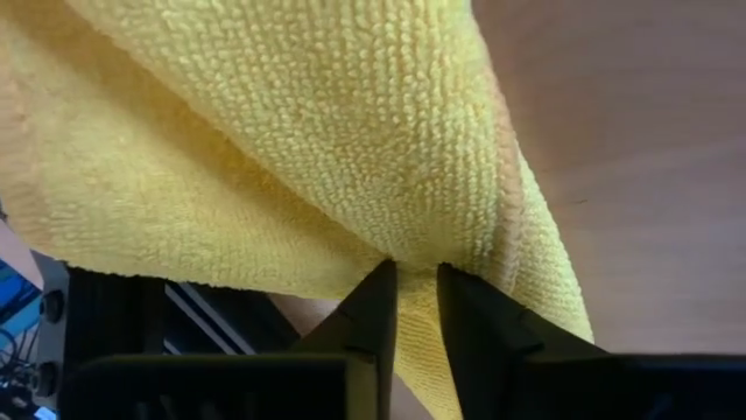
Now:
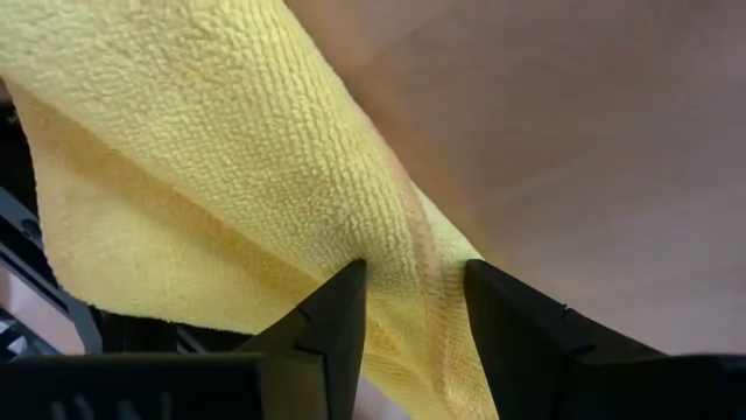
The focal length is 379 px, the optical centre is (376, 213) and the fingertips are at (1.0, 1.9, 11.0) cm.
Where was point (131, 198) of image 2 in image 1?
[114, 100]
